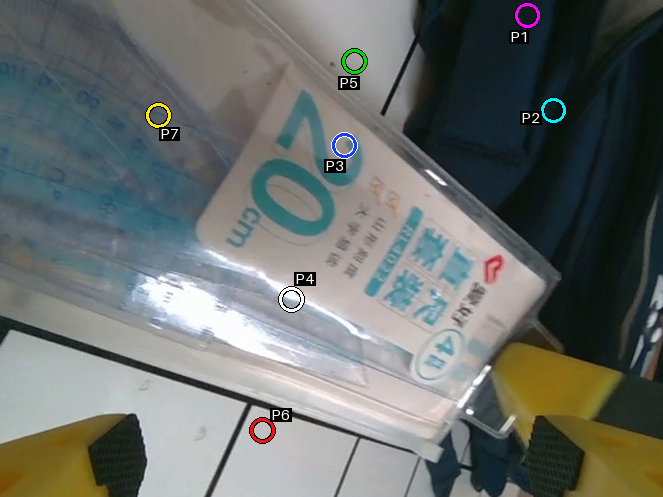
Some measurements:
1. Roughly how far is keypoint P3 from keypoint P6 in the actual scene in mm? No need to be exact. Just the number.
132
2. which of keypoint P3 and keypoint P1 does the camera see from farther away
keypoint P1
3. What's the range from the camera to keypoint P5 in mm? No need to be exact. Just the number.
205
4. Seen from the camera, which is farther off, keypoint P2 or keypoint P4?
keypoint P2
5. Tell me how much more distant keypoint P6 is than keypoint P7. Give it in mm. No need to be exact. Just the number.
83
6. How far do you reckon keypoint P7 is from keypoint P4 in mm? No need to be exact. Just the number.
58
